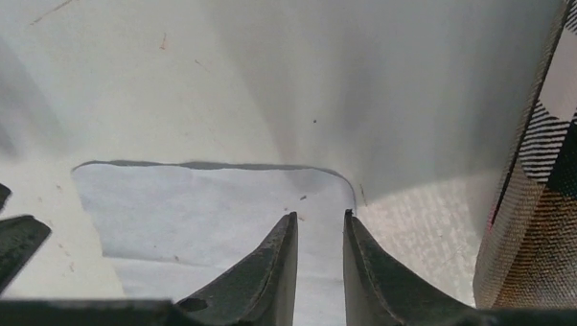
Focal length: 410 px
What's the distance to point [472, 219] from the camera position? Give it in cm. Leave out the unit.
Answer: 14.1
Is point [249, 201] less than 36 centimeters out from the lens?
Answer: Yes.
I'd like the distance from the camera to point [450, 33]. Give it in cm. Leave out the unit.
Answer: 11.6
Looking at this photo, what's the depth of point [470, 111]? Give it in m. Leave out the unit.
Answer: 0.124
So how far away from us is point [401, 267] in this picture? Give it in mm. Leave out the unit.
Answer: 94
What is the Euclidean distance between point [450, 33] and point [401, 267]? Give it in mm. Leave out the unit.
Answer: 69
